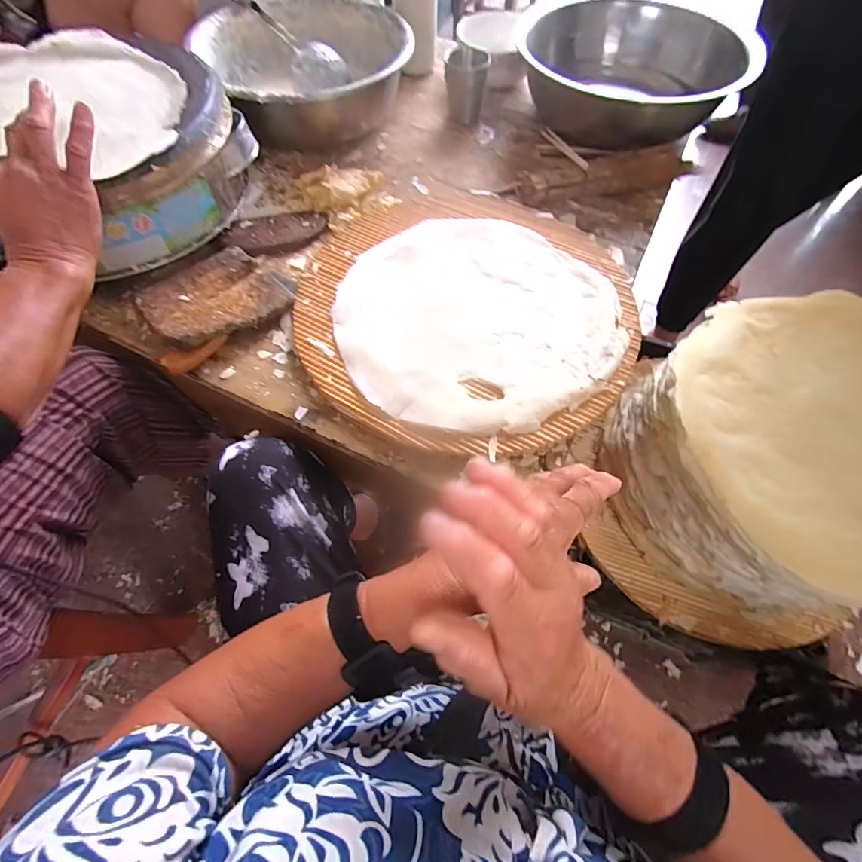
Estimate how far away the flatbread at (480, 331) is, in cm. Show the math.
Opposite edges: (333, 331), (631, 331)
Actual size ≈ 37.0 cm
Apparent size = 631 - 333 = 298 px
Focal length ≈ 430 px
Depth = focal length * actual size / apparent size = 430 * 37.0 / 298 = 53.4 cm
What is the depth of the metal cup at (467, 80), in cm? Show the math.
Opposite edges: (470, 47), (455, 123)
Actual size ≈ 13.6 cm
Apparent size = sqrt((470 - 455)^2 + (123 - 47)^2) = 77 px
Depth = focal length * actual size / apparent size = 430 * 13.6 / 77 = 75.9 cm
